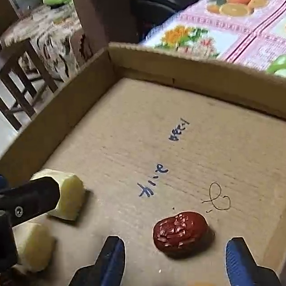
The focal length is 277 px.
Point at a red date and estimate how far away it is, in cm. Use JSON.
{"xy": [181, 233], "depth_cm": 15.2}
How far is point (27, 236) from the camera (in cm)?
15.7
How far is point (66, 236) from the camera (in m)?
0.18
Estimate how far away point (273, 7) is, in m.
0.30
